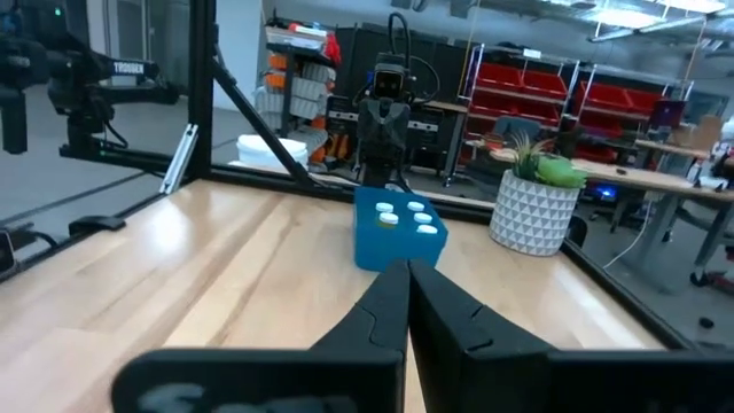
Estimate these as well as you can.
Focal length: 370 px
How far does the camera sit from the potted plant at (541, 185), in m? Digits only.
0.61
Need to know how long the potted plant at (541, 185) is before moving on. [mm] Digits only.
177
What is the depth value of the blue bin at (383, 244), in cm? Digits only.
49
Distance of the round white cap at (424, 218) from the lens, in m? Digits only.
0.55
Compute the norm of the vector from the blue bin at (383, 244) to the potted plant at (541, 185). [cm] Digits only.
31
